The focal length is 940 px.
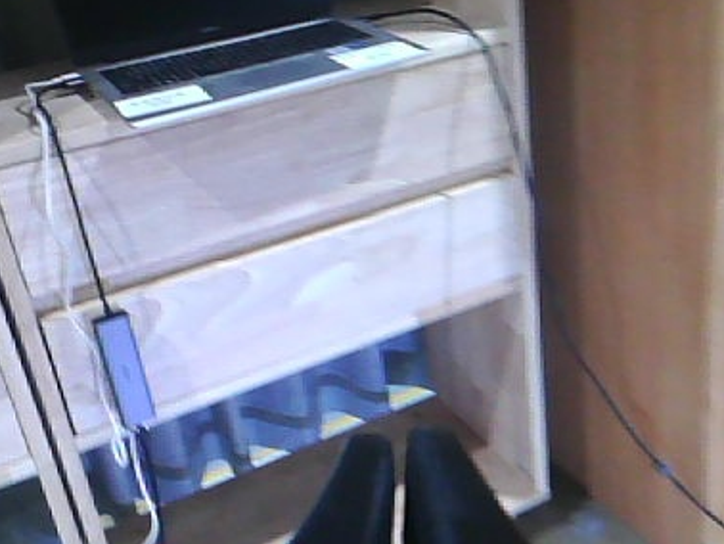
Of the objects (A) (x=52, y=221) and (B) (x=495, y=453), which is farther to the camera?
(B) (x=495, y=453)

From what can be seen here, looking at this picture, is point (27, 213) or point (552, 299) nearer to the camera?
point (27, 213)

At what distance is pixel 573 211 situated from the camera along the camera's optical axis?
4.149ft

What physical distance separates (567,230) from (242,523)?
24.22 inches

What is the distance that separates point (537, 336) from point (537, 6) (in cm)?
42.0

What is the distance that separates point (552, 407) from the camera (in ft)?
4.878

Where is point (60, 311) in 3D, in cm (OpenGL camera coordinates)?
(-28.9, -3.8, -93.1)

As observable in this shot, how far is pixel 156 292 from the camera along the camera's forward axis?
3.162 feet

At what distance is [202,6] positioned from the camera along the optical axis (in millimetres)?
1069

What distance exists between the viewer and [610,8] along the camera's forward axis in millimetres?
1073

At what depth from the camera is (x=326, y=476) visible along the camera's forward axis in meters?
1.434

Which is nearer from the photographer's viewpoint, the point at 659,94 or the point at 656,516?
the point at 659,94

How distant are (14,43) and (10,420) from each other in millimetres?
465

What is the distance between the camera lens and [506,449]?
1.405 metres

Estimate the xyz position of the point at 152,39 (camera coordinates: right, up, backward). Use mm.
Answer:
(-228, 254, -1049)

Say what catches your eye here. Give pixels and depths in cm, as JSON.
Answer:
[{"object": "shelf", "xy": [288, 253], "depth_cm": 101.2}]

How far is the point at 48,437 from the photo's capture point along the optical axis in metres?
0.980

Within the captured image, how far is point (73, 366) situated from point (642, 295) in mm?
687
